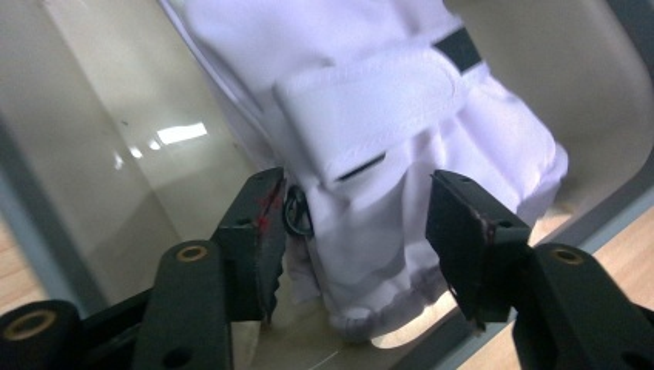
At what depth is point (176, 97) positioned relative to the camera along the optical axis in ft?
0.534

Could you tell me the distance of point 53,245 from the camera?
0.246 feet

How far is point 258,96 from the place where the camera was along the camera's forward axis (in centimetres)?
8.7

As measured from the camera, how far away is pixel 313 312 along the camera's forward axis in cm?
15.0

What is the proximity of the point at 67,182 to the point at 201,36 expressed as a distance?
0.055 metres

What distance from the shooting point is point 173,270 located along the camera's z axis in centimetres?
6.1

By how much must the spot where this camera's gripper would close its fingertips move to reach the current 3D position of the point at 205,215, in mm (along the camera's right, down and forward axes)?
(-66, 6, 43)

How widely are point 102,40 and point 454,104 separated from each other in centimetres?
16.5

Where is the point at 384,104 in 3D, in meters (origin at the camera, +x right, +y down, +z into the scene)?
(0.015, -0.022, 0.089)

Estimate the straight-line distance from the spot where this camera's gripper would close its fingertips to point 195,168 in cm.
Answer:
8.7

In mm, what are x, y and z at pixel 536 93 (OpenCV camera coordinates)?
(96, -43, 153)

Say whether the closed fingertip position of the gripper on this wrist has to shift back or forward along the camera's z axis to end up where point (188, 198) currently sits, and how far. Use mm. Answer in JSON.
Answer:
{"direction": "forward", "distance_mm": 43}

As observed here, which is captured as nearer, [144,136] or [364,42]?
[364,42]

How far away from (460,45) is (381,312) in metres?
0.085

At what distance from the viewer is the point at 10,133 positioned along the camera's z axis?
0.269 ft

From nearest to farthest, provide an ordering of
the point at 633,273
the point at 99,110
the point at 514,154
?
the point at 514,154, the point at 99,110, the point at 633,273

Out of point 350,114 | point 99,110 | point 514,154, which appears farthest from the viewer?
point 99,110

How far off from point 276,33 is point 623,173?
0.410 ft

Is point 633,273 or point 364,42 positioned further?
point 633,273

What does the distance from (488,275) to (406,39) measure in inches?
2.68

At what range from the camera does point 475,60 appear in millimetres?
109

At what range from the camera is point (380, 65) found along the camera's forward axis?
9.0cm

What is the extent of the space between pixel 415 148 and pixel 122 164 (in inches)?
4.64

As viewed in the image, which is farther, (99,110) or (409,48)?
(99,110)

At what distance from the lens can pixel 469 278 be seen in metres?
0.075

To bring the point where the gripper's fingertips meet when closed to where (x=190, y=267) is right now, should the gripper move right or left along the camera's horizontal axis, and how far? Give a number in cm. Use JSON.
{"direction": "left", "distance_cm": 3.5}

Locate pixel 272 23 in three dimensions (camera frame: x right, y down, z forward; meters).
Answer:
(-0.014, -0.040, 0.083)
